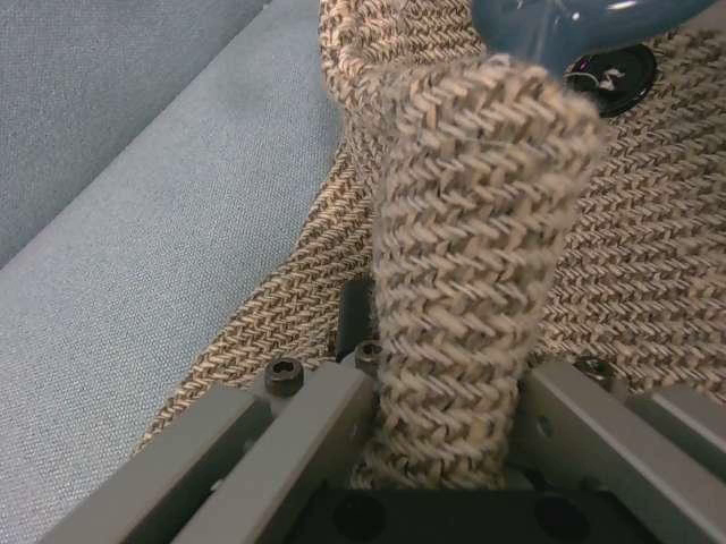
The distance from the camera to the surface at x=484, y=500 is 8 centimeters.
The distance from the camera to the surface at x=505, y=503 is 8 centimeters.
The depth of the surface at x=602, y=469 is 9 centimeters.
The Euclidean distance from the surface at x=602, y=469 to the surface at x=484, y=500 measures 3 centimeters.
